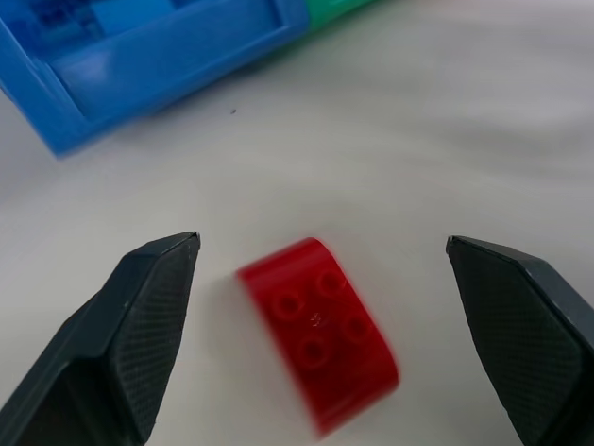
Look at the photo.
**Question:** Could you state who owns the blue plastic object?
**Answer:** The photograph does not show who owns it, so I cannot tell.

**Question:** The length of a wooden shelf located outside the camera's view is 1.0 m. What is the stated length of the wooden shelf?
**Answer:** 1.0 m.

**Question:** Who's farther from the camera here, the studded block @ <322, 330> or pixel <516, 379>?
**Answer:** I think the studded block @ <322, 330>.

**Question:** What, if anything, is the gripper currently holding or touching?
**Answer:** The gripper does not appear to be holding or touching anything.

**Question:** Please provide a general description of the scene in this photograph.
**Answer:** A red toy block with round studs rests on a pale, whitish surface between two dark gripper fingers. Part of a blue plastic object resembling a container is visible at the upper left, with something green beside it. The image is somewhat blurred.

